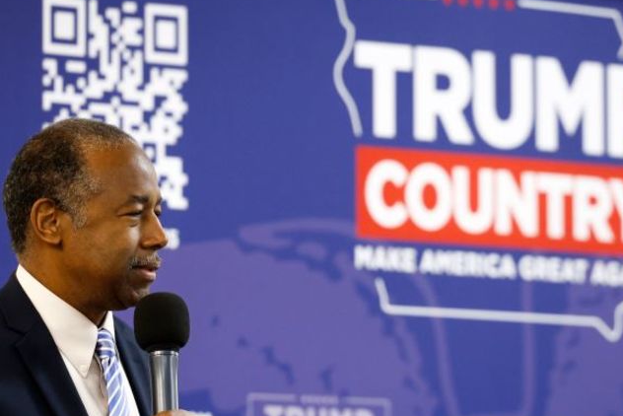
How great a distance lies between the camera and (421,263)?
9.00 meters

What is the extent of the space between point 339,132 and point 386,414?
831 millimetres

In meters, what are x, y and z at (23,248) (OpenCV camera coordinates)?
(-0.45, 0.06, 4.87)

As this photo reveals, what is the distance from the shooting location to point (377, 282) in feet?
29.1

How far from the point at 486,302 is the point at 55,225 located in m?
4.41

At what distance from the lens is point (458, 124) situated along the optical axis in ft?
30.3

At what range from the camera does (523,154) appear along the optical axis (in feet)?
30.7

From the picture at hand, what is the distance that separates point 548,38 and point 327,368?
1.45 metres

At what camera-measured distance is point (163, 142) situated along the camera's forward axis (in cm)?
850

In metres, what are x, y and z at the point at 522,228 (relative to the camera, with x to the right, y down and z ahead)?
(0.63, 0.06, 9.28)

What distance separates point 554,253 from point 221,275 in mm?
1263

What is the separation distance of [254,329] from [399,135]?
0.88 meters

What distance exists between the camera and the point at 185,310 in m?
4.67

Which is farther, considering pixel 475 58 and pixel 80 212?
pixel 475 58

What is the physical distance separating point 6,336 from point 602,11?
17.6ft

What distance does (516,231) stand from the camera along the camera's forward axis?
926 centimetres

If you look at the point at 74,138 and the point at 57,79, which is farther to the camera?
the point at 57,79

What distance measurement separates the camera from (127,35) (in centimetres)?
854

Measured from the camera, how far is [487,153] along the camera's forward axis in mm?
9284

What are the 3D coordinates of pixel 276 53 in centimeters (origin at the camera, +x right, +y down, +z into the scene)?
(-10, -44, 888)

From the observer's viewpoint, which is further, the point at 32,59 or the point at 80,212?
the point at 32,59
